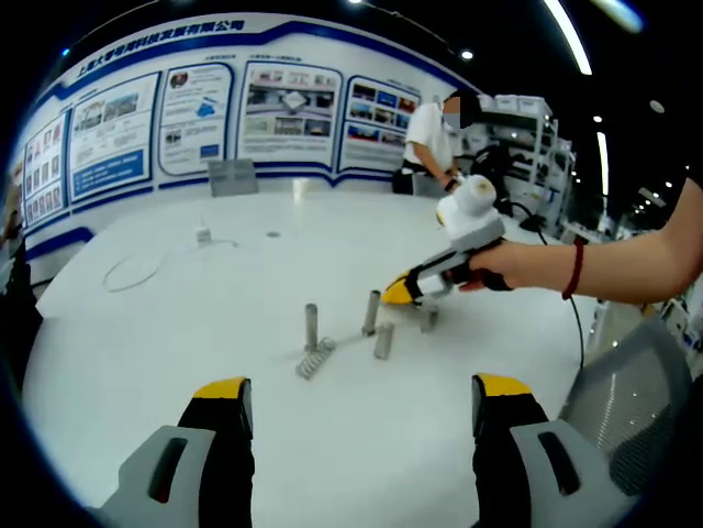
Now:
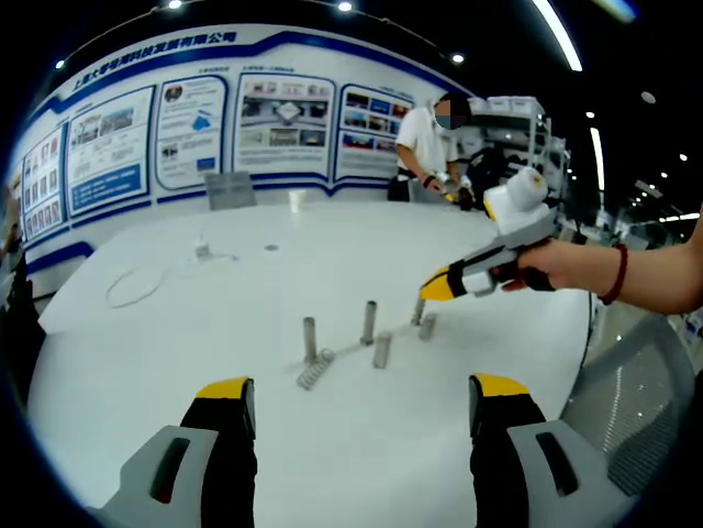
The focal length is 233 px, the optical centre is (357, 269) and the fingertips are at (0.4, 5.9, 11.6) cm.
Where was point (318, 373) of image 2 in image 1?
[318, 362]
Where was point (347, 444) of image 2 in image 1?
[347, 437]
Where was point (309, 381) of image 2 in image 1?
[309, 370]
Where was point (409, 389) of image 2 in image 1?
[410, 382]
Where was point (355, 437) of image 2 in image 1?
[355, 430]
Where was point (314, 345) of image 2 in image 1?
[315, 334]
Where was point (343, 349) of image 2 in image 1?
[344, 338]
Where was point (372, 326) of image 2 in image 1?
[375, 316]
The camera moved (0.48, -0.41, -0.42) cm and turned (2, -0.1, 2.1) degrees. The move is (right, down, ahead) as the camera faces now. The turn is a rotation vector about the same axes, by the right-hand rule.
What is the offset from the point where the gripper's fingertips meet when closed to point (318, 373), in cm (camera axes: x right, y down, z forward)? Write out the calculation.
Same point in image 1: (318, 362)
Lens distortion: small
Without the rotation = (318, 362) rotated by (-2, 0.1, -2.1) degrees = (321, 373)
Parallax in x = 321 - 318 = 3 px, too small to triangulate
Depth by eye ~ 22.5 cm
Right of the camera ~ -4.1 cm
Down from the camera ~ 10.9 cm
From the fingertips = (right, down, depth) - fingertips = (-4.1, 10.9, 22.5) - (0.4, 5.9, 11.6) = (-4.5, 5.0, 10.9) cm
If I closed now, would that point be between the fingertips? no
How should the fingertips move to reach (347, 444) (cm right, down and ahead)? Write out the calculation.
Same point in image 1: (347, 437)
Lens distortion: too large to triangulate
Depth by eye ~ 15.5 cm
Right of the camera ~ -0.8 cm
Down from the camera ~ 14.7 cm
From the fingertips = (right, down, depth) - fingertips = (-0.8, 14.7, 15.5) - (0.4, 5.9, 11.6) = (-1.2, 8.8, 3.9) cm
If I closed now, would that point be between the fingertips? no
